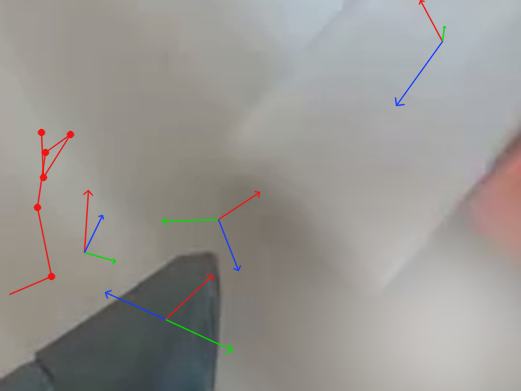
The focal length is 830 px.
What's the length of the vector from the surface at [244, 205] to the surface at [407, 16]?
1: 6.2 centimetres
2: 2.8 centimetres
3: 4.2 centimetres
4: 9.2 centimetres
3
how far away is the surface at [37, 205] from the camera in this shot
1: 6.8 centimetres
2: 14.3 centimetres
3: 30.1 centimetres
2
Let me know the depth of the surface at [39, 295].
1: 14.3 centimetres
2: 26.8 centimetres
1
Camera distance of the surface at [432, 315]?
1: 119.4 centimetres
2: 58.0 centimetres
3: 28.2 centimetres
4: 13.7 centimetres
4
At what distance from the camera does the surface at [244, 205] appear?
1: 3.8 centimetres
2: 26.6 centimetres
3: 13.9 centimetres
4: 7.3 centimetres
3
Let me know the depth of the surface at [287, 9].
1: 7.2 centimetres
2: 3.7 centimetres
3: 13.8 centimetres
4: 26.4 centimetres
3
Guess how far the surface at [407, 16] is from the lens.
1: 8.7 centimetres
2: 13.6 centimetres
2
